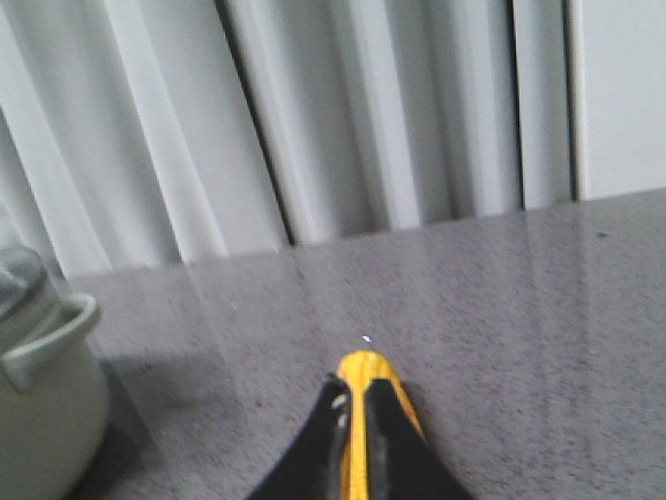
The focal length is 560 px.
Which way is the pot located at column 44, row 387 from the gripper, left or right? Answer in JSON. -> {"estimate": "left"}
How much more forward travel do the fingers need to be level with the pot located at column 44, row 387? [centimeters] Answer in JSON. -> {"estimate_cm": 19.4}
